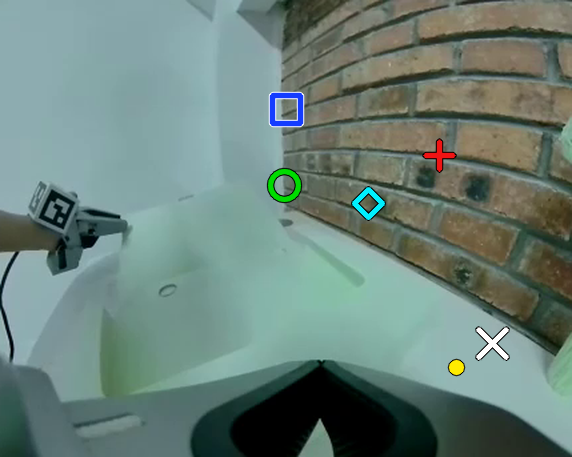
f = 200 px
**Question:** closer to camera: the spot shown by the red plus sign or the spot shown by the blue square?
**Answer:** the spot shown by the red plus sign

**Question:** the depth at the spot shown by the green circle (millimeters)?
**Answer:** about 709 millimeters

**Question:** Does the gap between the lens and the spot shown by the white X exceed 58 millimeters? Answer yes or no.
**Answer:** yes

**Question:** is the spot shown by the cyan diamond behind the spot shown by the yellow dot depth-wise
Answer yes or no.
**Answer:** yes

